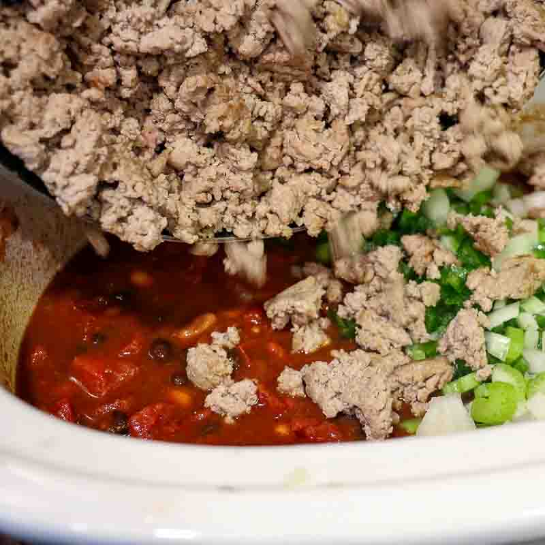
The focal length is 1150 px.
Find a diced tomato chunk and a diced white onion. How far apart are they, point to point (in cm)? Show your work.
Diced tomato chunk: at (101, 373), depth ≈ 37.6 cm
Diced white onion: at (445, 417), depth ≈ 36.3 cm
Difference in the image plane ≈ 11.3 cm
Depth difference = 37.6 − 36.3 = 1.3 cm
Total distance = √(difference in the image plane² + depth difference²) = √(11.3² + 1.3²) = 11.4 cm
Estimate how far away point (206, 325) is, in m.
0.393
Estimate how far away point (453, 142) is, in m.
0.375
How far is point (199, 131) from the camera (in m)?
0.345
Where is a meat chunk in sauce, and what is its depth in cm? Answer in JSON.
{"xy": [368, 385], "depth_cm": 36.3}
